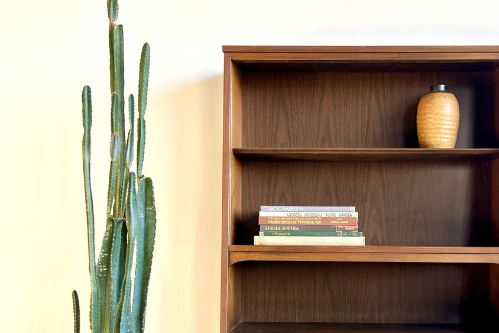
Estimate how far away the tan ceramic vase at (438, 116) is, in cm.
195.6
